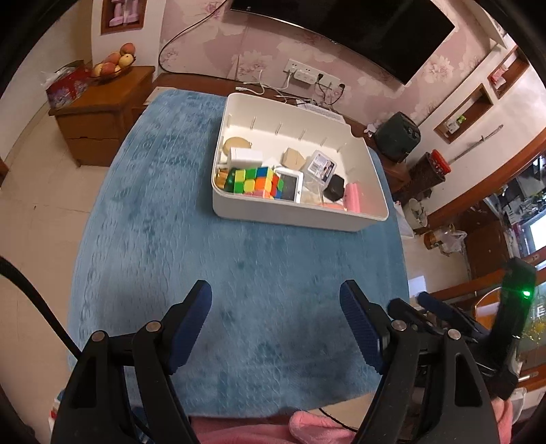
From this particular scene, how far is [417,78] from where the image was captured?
841 millimetres

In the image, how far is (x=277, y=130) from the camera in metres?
0.436

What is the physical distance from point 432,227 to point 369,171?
166.7cm

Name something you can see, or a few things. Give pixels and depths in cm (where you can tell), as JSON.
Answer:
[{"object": "white block", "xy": [244, 157], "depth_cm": 32.4}, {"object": "black plug adapter", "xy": [333, 188], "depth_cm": 41.1}, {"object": "blue fuzzy table cover", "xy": [238, 259], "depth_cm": 31.2}, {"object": "white plastic bin", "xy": [290, 213], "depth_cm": 31.2}, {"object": "clear plastic case", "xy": [320, 166]}, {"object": "colourful puzzle cube", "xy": [250, 182], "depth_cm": 29.6}]

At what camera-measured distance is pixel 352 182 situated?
0.450 m

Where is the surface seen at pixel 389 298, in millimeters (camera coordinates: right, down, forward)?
(246, 149, 381)

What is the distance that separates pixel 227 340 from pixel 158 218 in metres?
0.208

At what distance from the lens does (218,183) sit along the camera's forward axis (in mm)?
323

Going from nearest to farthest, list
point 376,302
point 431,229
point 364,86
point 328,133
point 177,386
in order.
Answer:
point 177,386 → point 376,302 → point 328,133 → point 364,86 → point 431,229

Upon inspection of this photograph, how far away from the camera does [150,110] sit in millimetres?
363

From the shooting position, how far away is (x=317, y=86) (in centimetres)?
103.7

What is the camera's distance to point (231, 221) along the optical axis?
0.332m

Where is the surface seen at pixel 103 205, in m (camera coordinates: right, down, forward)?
(-0.280, -0.038, 0.262)

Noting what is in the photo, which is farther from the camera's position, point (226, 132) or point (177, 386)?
point (226, 132)

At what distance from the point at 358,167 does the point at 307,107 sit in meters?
0.800

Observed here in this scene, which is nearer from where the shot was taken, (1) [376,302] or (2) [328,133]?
(1) [376,302]

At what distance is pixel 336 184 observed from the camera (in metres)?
0.418

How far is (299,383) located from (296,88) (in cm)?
134.8
